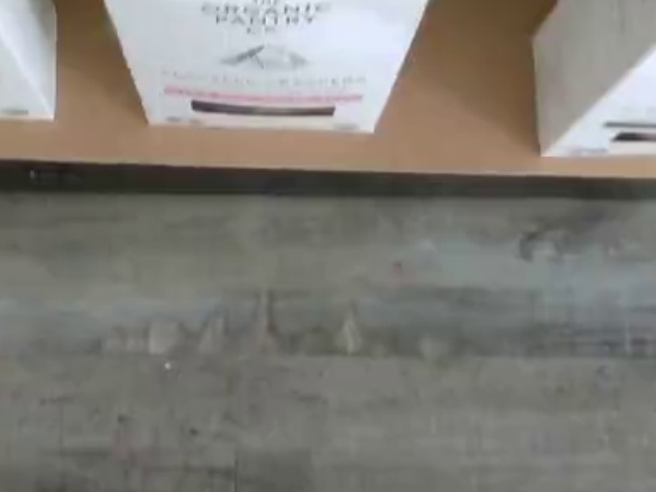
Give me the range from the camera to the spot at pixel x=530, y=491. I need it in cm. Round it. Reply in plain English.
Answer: The camera is separated from the spot at pixel x=530, y=491 by 59 cm.
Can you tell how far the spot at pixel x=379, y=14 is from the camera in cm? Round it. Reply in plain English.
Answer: The estimated depth of the spot at pixel x=379, y=14 from the camera is 39 cm.
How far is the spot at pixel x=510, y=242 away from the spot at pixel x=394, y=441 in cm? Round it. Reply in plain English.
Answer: The spot at pixel x=394, y=441 lies at a distance from the spot at pixel x=510, y=242 of about 14 cm.
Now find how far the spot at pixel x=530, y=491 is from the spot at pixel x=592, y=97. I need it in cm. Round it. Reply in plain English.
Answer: The estimated distance from the spot at pixel x=530, y=491 to the spot at pixel x=592, y=97 is 24 cm.
